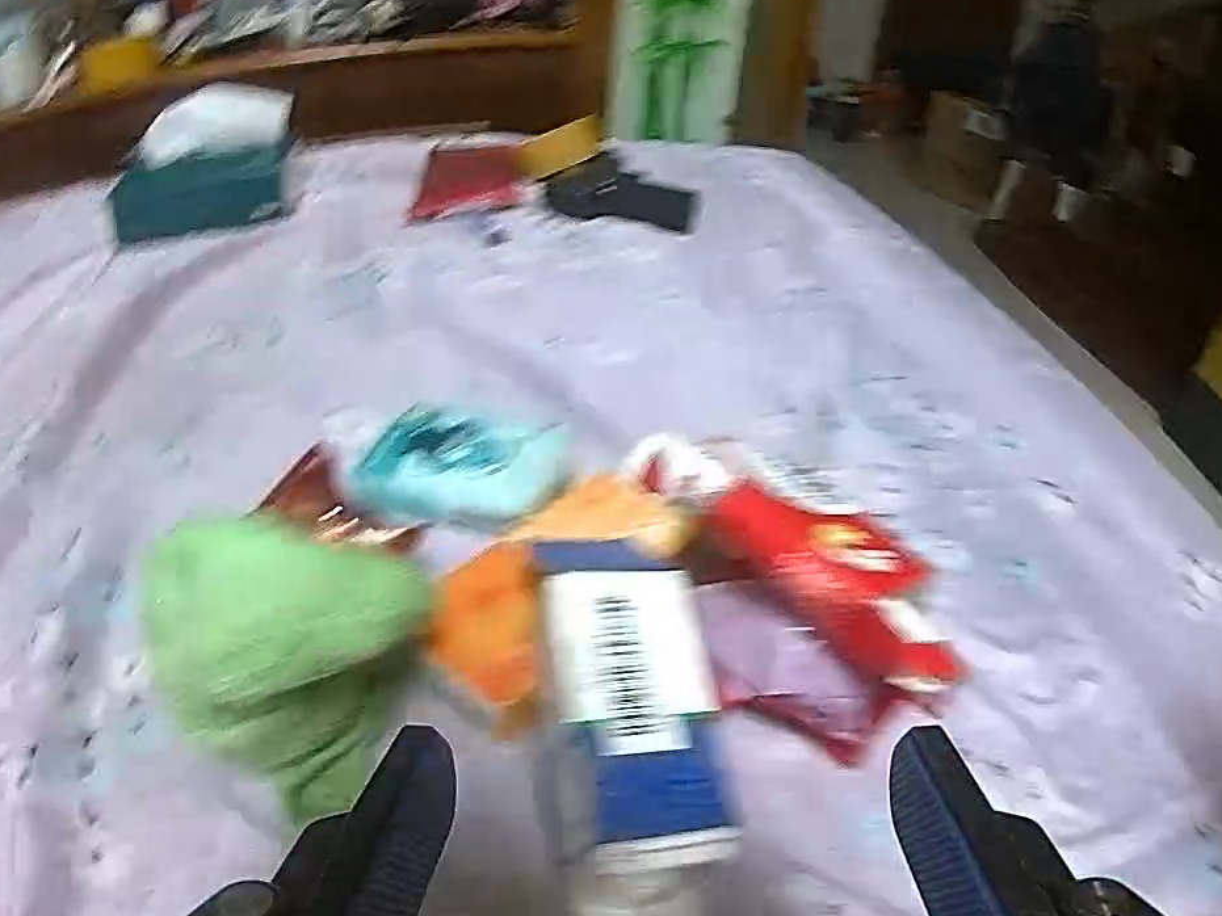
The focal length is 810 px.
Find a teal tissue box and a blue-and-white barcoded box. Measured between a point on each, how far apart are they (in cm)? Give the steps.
Teal tissue box: at (202, 192), depth: about 47.5 cm
Blue-and-white barcoded box: at (639, 784), depth: about 17.8 cm
Offset across the image: about 44.9 cm
Depth offset = 47.5 - 17.8 = 29.7 cm
Total distance = sqrt(offset across the image^2 + depth offset^2) = sqrt(44.9^2 + 29.7^2) = 53.8 cm
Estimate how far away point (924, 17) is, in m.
3.850
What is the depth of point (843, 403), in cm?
38.7
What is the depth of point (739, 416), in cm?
37.0
